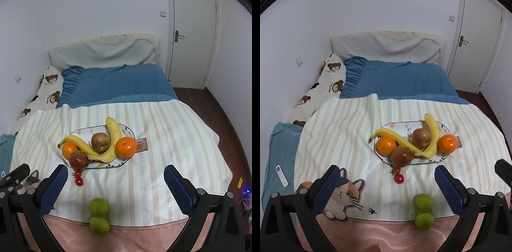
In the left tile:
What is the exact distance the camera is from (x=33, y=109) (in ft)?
2.930

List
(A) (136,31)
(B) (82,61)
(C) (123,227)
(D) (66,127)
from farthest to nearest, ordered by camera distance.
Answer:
1. (B) (82,61)
2. (A) (136,31)
3. (D) (66,127)
4. (C) (123,227)

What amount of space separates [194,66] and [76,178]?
2123 millimetres

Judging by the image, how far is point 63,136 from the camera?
0.422 m

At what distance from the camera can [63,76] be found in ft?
4.396

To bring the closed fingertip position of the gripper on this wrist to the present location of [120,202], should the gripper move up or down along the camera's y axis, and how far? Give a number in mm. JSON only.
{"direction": "down", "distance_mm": 164}

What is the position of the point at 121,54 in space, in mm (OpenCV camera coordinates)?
(-45, -929, 1354)

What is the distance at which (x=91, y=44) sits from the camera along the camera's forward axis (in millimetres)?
1227

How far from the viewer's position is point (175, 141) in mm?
351

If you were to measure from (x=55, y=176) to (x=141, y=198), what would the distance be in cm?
26.2

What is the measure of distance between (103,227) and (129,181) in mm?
150

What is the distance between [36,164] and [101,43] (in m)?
1.488

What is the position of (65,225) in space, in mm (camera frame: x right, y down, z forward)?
(-169, 287, 223)

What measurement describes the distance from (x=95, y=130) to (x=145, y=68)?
121.9 cm

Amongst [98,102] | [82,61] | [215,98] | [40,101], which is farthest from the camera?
[215,98]

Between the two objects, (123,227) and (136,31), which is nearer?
(123,227)

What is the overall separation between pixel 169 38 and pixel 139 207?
1804mm

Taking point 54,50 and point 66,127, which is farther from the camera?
point 54,50

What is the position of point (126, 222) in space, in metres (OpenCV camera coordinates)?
(0.008, 0.252, 0.238)

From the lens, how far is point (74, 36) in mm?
1125

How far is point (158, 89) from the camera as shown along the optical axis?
107.9 cm

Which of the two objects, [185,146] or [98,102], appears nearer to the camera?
[185,146]

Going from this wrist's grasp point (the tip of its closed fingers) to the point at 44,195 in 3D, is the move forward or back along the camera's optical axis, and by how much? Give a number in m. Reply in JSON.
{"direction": "back", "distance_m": 0.071}

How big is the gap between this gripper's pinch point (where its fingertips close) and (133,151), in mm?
205

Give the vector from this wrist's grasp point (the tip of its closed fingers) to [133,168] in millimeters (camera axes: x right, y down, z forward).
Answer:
(35, 80, 203)

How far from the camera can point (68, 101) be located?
105.1cm

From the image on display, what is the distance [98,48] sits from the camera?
50.17 inches
